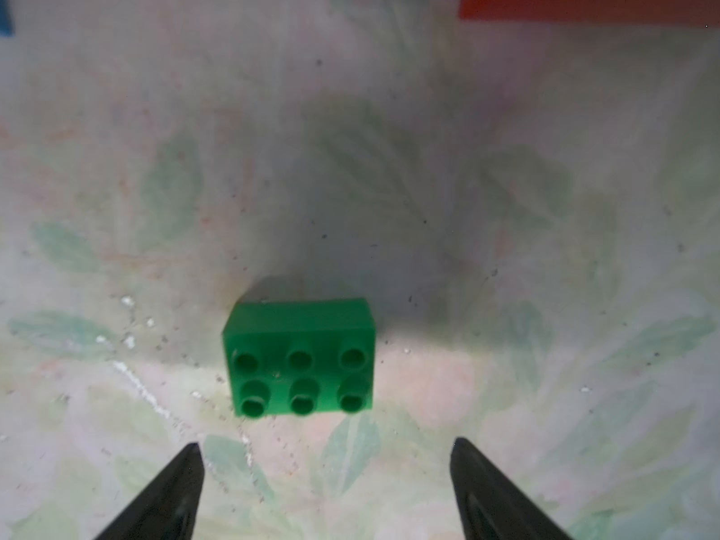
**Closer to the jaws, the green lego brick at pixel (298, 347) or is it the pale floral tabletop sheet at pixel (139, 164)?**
the green lego brick

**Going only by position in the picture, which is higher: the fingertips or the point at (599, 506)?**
the fingertips

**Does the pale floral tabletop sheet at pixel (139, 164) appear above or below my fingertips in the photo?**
above

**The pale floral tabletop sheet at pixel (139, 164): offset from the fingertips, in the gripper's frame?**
5.4 cm left, 7.6 cm up and 3.2 cm forward

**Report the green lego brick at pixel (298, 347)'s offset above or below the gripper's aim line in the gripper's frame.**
3.1 cm up

